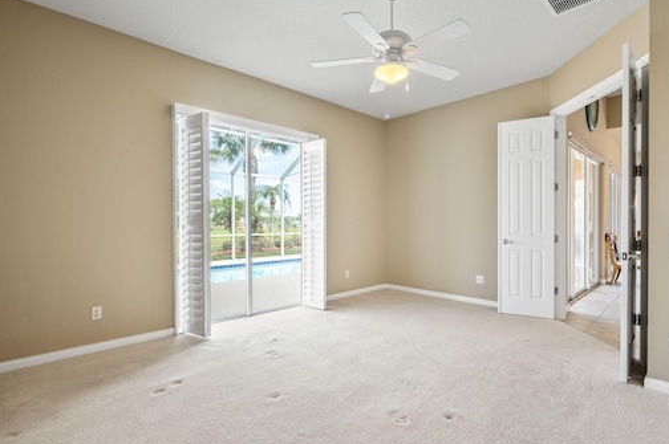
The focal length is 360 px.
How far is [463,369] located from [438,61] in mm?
3254

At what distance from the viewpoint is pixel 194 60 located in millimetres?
4206

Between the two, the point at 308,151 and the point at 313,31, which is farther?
the point at 308,151

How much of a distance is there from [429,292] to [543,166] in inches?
103

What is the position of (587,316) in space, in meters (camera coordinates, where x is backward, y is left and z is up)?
(-4.41, -3.30, -1.23)

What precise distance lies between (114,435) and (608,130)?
8565 millimetres

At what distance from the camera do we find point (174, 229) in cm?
404

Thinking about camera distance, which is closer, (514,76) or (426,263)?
(514,76)

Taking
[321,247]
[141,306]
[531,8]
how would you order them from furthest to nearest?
[321,247]
[141,306]
[531,8]

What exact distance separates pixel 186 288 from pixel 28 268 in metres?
1.32

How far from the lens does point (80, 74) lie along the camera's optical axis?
348 cm

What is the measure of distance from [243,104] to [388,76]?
2.49 m

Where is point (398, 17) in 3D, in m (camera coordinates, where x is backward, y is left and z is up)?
(-3.18, -0.59, 1.84)

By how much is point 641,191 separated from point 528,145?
195 centimetres

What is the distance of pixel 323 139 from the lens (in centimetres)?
504

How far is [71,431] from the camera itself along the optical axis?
7.30 feet

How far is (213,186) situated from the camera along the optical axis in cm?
451

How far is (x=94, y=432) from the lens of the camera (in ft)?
7.23

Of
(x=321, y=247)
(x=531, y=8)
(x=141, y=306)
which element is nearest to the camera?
(x=531, y=8)

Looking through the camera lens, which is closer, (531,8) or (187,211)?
(531,8)

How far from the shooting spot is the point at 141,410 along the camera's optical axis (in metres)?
2.44

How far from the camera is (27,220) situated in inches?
127

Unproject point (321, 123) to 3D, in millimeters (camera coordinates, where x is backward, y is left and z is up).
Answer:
(-5531, 173, 1511)
